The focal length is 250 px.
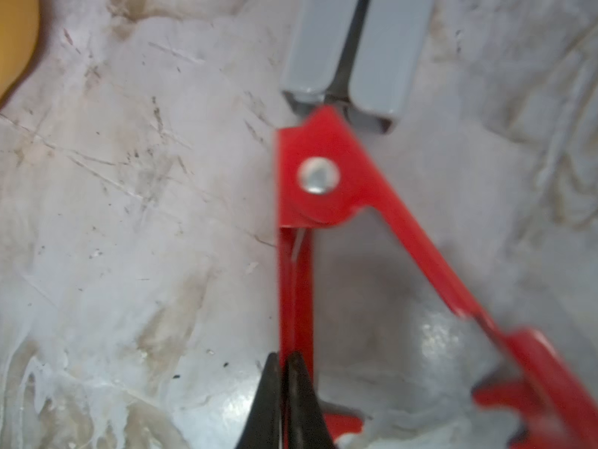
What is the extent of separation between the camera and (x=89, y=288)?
12.4 centimetres

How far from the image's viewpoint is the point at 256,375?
107 mm

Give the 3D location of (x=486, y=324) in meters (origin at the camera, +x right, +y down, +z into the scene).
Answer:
(0.063, 0.031, 0.089)

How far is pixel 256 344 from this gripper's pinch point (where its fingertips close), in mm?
18

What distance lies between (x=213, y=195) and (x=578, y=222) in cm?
12.8

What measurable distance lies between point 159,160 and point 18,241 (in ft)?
0.34

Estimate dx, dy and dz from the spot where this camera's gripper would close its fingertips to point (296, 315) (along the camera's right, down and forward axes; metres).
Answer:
(0.003, -0.016, 0.005)

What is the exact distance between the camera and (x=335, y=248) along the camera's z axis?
9.9 cm

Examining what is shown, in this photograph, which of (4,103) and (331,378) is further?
(4,103)

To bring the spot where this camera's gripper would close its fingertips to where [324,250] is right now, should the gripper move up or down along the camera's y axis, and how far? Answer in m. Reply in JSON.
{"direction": "up", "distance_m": 0.041}

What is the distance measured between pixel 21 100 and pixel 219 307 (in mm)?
153

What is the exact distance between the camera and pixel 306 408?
67 millimetres

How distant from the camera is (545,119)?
8.4 centimetres

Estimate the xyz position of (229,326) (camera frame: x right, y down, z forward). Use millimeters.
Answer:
(-31, 42, 109)

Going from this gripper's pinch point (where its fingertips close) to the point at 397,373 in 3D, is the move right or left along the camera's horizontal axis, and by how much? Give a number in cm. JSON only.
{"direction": "right", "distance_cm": 4.1}

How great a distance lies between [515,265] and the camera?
0.286ft

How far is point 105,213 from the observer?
0.12 m

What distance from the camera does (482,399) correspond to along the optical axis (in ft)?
0.30

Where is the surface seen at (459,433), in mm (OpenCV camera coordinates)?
(56, 69, 92)

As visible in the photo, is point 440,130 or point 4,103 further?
point 4,103

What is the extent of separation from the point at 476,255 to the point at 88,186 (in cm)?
17.3

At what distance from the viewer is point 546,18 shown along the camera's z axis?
3.27 inches

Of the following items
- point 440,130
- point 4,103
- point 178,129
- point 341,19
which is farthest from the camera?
point 4,103

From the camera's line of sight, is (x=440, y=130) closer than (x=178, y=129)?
Yes

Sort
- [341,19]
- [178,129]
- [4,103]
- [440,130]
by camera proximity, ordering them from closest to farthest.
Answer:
[341,19]
[440,130]
[178,129]
[4,103]

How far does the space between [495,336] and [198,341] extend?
11.5 centimetres

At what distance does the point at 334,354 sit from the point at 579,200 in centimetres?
9.3
